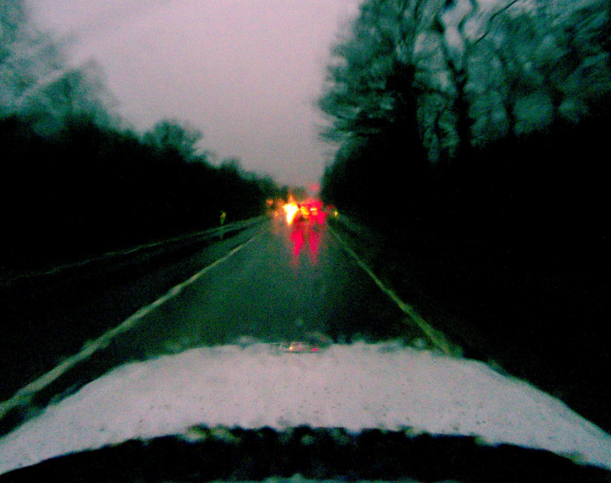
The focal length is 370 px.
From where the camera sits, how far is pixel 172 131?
3851 centimetres

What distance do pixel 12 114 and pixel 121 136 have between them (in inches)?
573

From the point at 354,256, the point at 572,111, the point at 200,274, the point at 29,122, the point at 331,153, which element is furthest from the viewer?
the point at 331,153

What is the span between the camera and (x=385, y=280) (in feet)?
24.3

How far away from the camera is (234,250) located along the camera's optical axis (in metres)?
12.3

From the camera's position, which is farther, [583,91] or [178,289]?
[583,91]

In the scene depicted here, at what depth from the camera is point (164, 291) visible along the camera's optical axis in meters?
6.49

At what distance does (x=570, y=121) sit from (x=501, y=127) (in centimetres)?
608

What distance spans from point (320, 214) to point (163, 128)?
76.6ft

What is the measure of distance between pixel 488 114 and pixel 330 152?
572 inches

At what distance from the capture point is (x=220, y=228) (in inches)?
1177

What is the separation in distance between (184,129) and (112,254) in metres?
29.2

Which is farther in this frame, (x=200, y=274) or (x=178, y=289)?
(x=200, y=274)

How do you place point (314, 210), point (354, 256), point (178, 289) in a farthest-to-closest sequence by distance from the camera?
point (314, 210) → point (354, 256) → point (178, 289)

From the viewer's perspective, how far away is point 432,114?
2028cm

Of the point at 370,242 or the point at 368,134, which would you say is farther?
the point at 368,134

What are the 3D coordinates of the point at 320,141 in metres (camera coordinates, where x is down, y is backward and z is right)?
(-8.74, -32.33, 1.26)

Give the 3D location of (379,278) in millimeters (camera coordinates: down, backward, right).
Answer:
(698, -7539, 1452)

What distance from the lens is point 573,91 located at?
11026mm

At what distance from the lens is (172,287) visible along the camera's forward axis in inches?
263

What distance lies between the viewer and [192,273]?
7813 mm

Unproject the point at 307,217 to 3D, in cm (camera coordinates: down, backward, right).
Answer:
(-157, -2469, 12)

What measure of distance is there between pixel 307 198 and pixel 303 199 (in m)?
0.29
